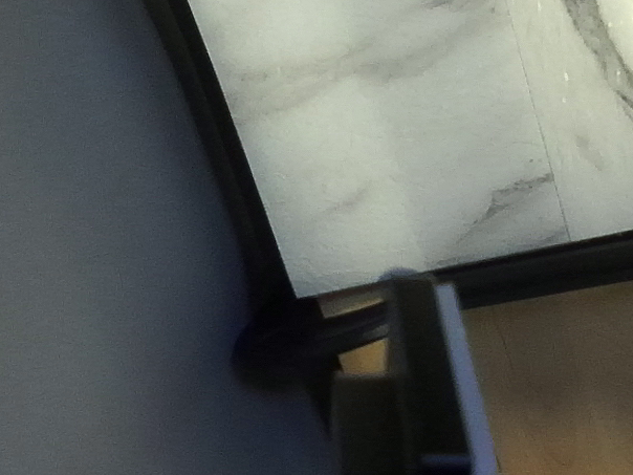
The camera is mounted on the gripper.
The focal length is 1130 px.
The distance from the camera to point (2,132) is 47.8 centimetres.
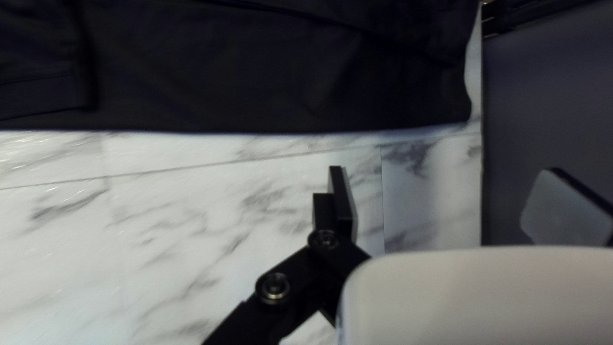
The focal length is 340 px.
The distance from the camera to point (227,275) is 37.9 centimetres.
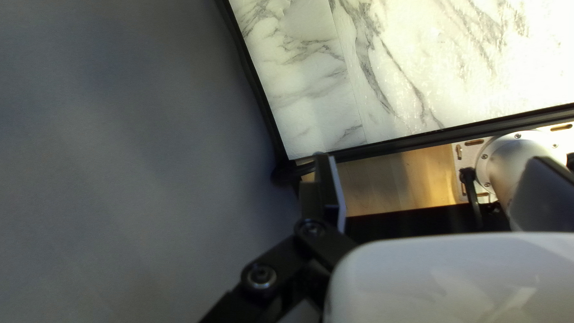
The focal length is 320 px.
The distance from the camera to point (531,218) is 13.6 centimetres.
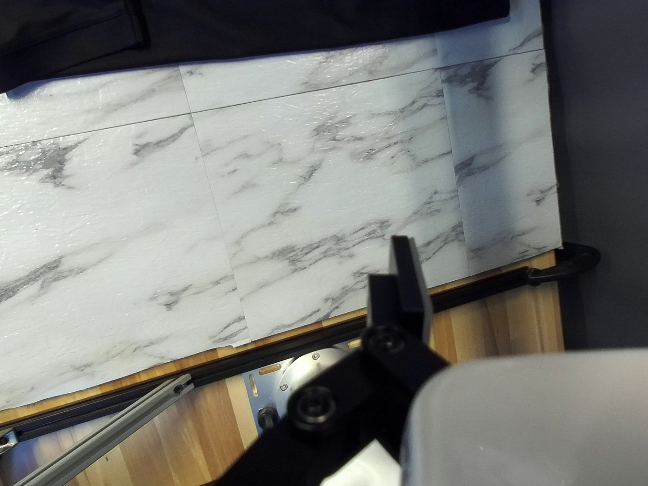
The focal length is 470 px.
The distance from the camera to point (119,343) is 54.8 centimetres.
